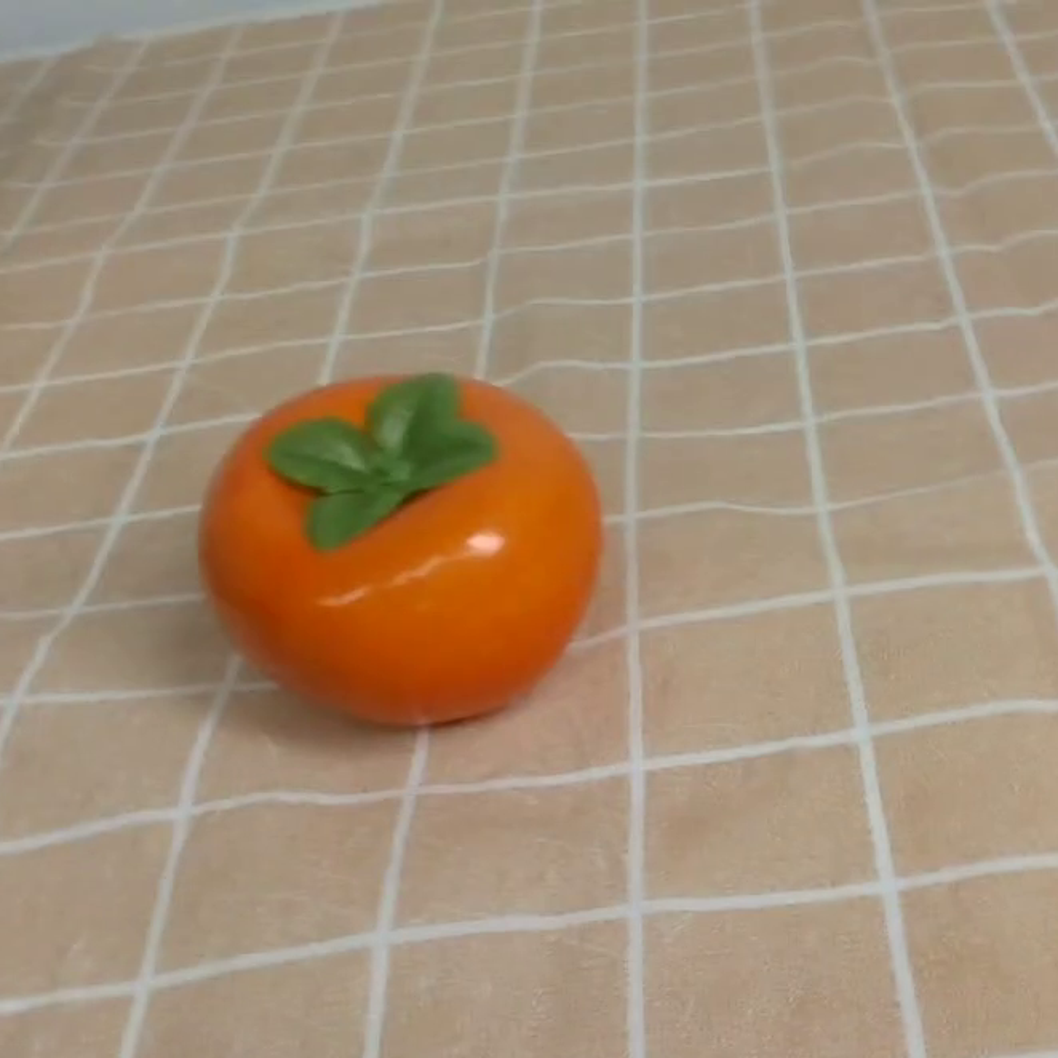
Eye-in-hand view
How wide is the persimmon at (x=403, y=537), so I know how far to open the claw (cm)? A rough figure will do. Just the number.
8
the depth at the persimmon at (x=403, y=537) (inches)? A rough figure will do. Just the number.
11
